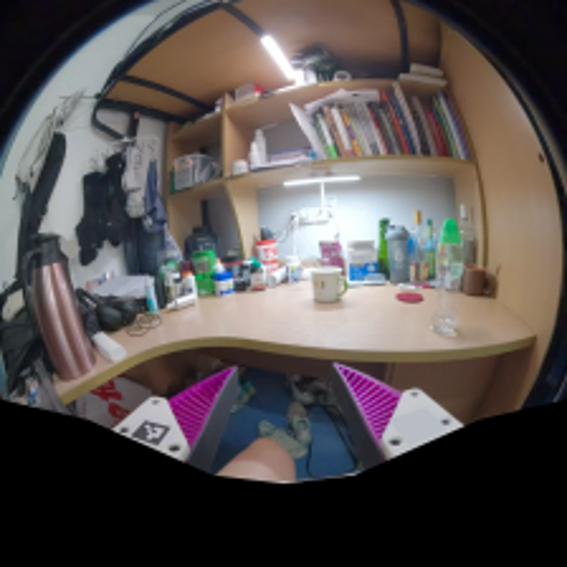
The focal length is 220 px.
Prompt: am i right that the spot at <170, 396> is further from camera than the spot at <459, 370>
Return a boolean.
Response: True

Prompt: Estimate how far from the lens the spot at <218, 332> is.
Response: Approx. 49.1cm.

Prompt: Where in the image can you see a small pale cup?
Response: <330, 284>

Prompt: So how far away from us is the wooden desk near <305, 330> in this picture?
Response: Approx. 47.9cm.

